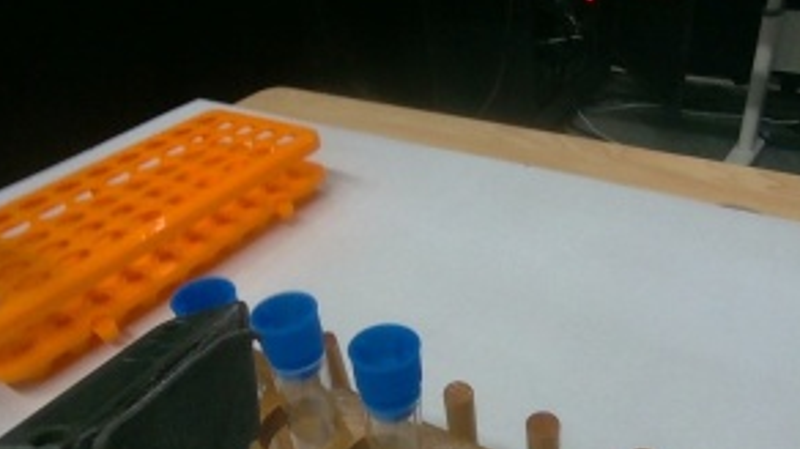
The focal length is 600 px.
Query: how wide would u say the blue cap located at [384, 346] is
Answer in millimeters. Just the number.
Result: 14
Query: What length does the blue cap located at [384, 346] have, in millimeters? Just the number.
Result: 22
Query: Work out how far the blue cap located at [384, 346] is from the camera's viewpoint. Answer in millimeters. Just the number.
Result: 138
